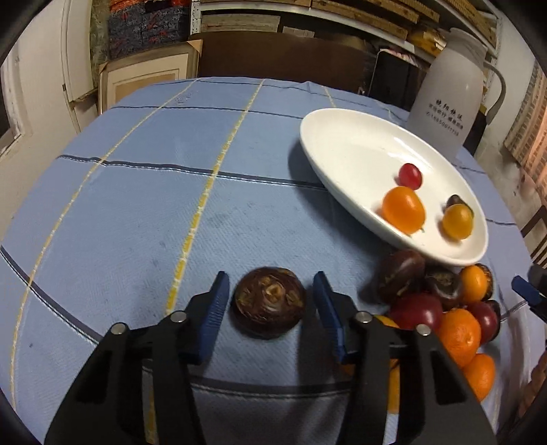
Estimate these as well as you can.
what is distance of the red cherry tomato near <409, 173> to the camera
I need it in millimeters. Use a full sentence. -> The z-distance from the camera to the red cherry tomato near <409, 173> is 188 millimeters.
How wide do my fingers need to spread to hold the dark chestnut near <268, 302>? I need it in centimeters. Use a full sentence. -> Width-wise, the dark chestnut near <268, 302> comes in at 3.8 centimeters.
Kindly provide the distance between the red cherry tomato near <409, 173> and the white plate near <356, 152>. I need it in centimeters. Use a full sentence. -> As the crow flies, the red cherry tomato near <409, 173> to the white plate near <356, 152> is 7.6 centimeters.
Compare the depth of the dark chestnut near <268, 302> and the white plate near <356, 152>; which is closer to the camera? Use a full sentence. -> Between the dark chestnut near <268, 302> and the white plate near <356, 152>, the one closer to the camera is the dark chestnut.
